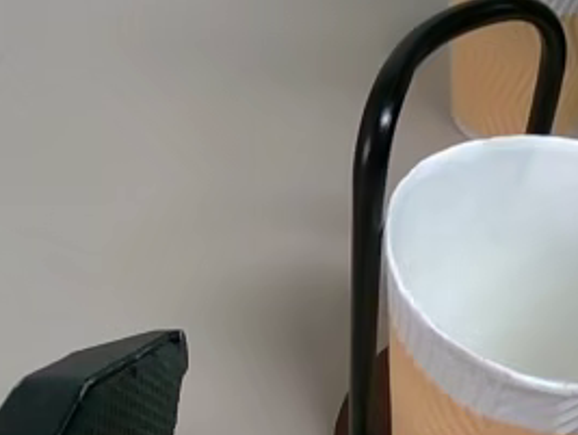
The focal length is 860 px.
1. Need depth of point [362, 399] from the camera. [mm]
209 millimetres
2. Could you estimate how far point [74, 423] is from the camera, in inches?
2.9 inches
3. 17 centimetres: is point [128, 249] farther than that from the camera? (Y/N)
Y
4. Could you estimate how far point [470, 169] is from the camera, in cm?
19.6 centimetres
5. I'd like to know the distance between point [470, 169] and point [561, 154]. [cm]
2.2 centimetres
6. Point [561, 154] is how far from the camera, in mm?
196 millimetres
